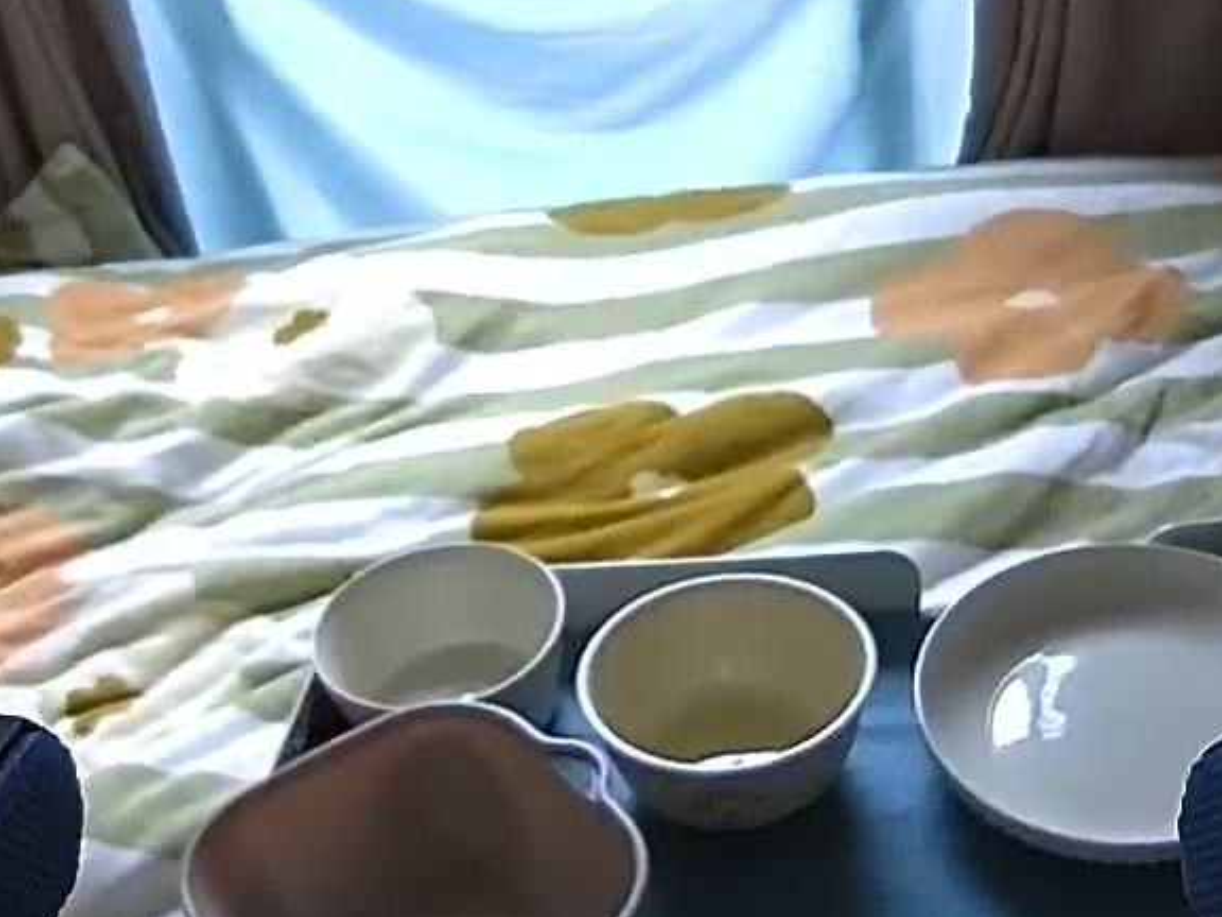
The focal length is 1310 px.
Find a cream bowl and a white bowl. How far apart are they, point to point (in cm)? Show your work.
Cream bowl: pixel (429, 627), depth: about 58.3 cm
White bowl: pixel (724, 693), depth: about 53.2 cm
Difference across the image: about 13.2 cm
Depth difference = 58.3 - 53.2 = 5.1 cm
Straight-line distance = sqrt(difference across the image^2 + depth difference^2) = sqrt(13.2^2 + 5.1^2) = 14.2 cm
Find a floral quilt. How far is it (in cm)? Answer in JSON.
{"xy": [18, 472], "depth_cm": 109.3}
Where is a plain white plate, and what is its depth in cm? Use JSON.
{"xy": [1078, 684], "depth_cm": 53.0}
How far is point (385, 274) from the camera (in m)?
1.371
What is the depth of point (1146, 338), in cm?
109.7
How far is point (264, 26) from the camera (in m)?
1.660
